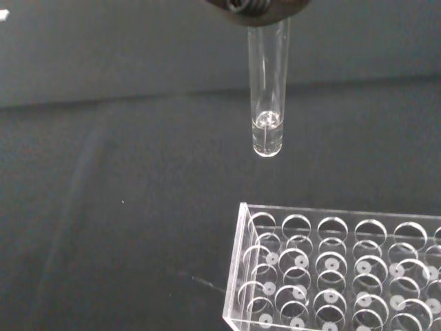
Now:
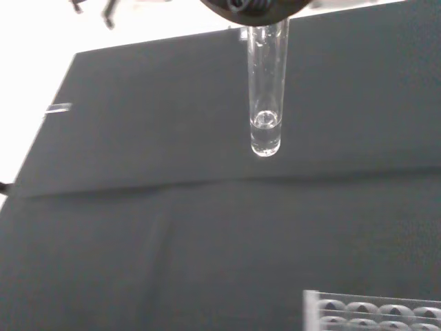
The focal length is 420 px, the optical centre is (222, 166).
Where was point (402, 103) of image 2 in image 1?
[372, 10]
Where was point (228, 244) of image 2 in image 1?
[171, 162]
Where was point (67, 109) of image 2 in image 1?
[4, 17]
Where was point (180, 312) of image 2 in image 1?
[113, 233]
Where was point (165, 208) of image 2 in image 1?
[104, 125]
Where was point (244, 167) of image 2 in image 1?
[195, 81]
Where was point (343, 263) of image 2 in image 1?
[292, 181]
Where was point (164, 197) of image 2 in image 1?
[104, 113]
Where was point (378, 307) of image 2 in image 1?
[320, 221]
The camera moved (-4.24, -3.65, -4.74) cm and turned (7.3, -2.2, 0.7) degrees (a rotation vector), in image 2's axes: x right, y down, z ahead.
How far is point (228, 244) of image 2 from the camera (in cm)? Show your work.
In image 1: (171, 162)
Lens distortion: small
Corrected for the turn = (171, 162) rotated by (-7.3, 2.2, -0.7) degrees = (187, 216)
Shift in x = 187 - 228 = -41 px
Pixels from centre = 187 - 222 = -35 px
Depth = (focal length * move right - pixels from centre * move ahead) / shift = (420 * (-4.24) - (-35) * (-4.74)) / (-41) = (-1780.8 - 165.9) / (-41) = -1946.7 / (-41) = 47.5 cm
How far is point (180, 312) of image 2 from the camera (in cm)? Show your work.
In image 1: (113, 233)
Lens distortion: small
Corrected for the turn = (113, 233) rotated by (-7.3, 2.2, -0.7) degrees = (128, 290)
Shift in x = 128 - 180 = -52 px
Pixels from centre = 128 - 222 = -94 px
Depth = (focal length * move right - pixels from centre * move ahead) / shift = (420 * (-4.24) - (-94) * (-4.74)) / (-52) = (-1780.8 - 445.56) / (-52) = -2226.36 / (-52) = 42.8 cm
